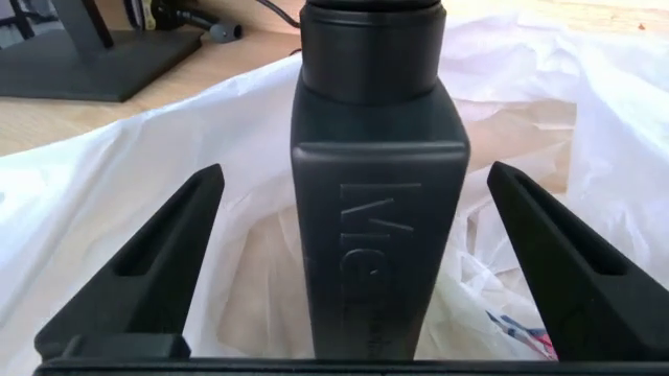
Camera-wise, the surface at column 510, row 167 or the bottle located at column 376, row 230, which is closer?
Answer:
the bottle located at column 376, row 230
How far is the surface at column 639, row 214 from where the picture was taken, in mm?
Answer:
about 137 mm
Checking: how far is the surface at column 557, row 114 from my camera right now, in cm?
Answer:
about 15.4 cm
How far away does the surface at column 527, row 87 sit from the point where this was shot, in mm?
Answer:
about 158 mm
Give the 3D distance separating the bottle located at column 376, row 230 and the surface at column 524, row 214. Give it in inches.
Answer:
about 2.0 in
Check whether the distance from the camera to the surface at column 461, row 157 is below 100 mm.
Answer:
yes
